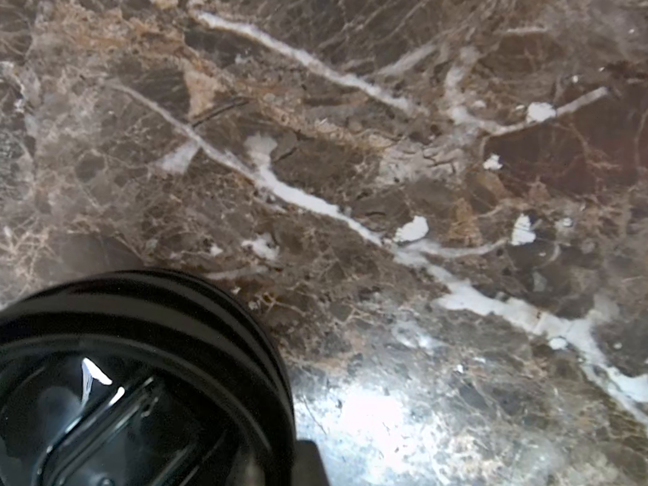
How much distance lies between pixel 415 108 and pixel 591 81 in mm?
62

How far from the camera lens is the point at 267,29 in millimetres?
140

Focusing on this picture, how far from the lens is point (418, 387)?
0.507 feet

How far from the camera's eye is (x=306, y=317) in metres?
0.148

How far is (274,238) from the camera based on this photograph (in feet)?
0.476

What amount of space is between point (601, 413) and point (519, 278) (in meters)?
0.056

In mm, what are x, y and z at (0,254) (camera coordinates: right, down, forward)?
(-118, 4, 135)

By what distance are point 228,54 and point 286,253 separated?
0.069 metres

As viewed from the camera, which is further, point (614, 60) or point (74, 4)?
point (614, 60)

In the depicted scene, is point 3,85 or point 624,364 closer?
point 3,85

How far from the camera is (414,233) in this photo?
150 millimetres

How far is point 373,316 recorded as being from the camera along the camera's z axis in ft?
0.495

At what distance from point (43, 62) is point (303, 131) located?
0.311ft

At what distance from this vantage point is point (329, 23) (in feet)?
0.466

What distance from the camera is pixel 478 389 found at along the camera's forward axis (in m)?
0.157

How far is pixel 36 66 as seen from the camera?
13.2 cm

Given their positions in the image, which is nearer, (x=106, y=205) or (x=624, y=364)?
(x=106, y=205)

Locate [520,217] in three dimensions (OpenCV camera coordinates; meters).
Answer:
(0.068, -0.009, 0.154)

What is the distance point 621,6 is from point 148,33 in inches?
6.50

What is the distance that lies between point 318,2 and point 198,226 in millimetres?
84

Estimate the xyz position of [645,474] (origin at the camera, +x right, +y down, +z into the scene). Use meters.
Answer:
(0.116, 0.079, 0.166)
